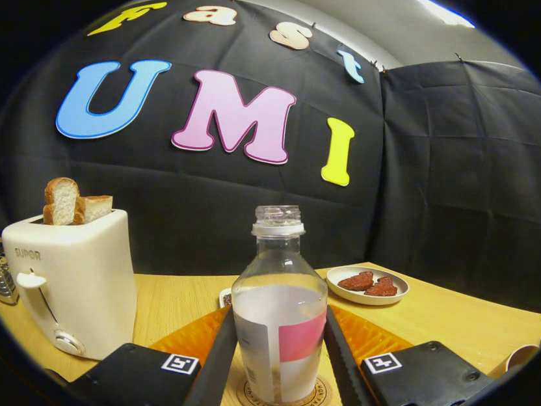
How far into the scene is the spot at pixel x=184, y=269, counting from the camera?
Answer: about 47.8 cm
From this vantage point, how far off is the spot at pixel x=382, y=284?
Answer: about 41.2 cm
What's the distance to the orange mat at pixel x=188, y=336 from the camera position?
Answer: about 9.1 cm
